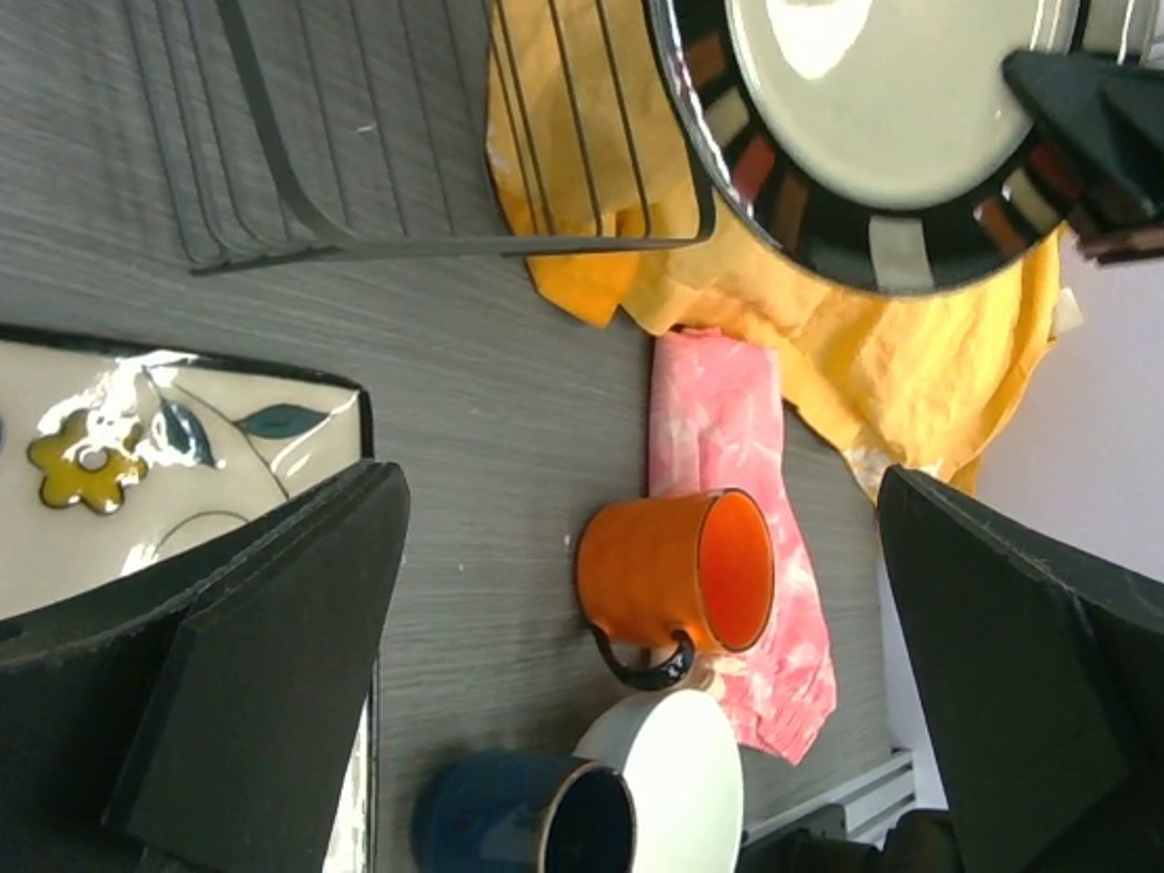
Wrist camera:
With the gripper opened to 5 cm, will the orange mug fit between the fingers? no
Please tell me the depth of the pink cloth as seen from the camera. approx. 55.5 cm
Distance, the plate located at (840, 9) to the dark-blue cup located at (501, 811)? approx. 32.8 cm
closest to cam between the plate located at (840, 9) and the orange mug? the plate
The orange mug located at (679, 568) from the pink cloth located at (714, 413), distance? approx. 14.6 cm
